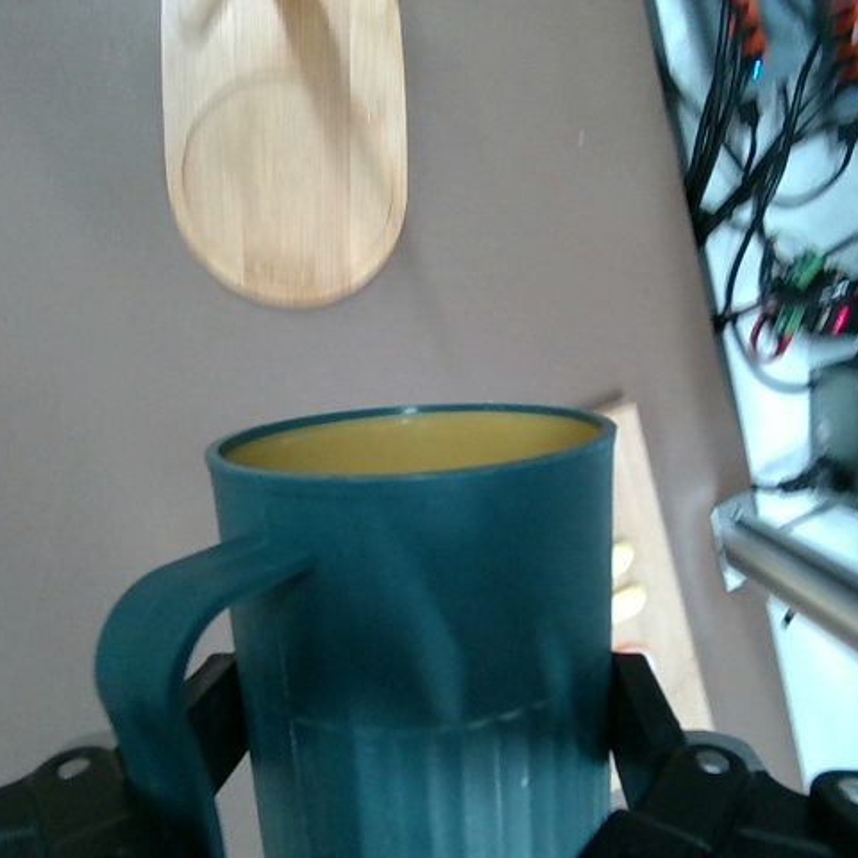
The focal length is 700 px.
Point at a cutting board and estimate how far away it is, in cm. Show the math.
Position in the image: (283, 90)
Edges: (165, 153), (406, 153)
Size in pixels = 406 - 165 = 241 px
Real size ≈ 13.6 cm
Depth = focal length * real size / size in pixels = 700 * 13.6 / 241 = 39.5 cm
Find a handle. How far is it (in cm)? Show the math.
Position in the image: (152, 630)
Edges: (146, 798), (222, 544)
Size in pixels = sqrt((222 - 146)^2 + (798 - 544)^2) = 265 px
Real size ≈ 3.5 cm
Depth = focal length * real size / size in pixels = 700 * 3.5 / 265 = 9.2 cm
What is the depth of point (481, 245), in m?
0.458
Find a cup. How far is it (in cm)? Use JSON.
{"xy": [412, 562], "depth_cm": 10.2}
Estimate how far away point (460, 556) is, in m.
0.103
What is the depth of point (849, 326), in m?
0.537
